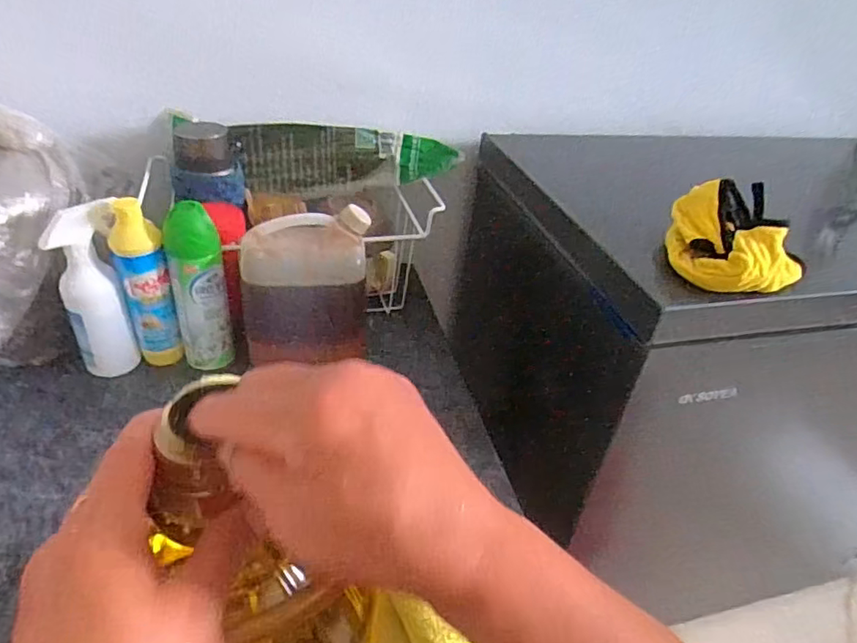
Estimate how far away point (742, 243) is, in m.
0.582
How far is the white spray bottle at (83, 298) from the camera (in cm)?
70.0
